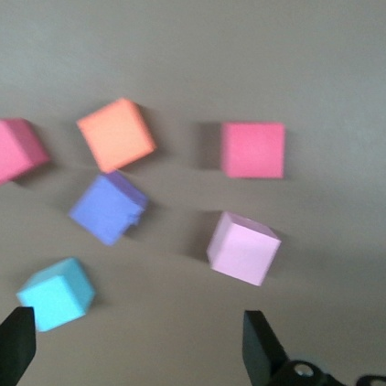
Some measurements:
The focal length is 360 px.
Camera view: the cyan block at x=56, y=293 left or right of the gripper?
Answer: left
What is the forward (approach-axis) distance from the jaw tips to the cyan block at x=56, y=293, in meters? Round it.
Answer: about 0.26 m
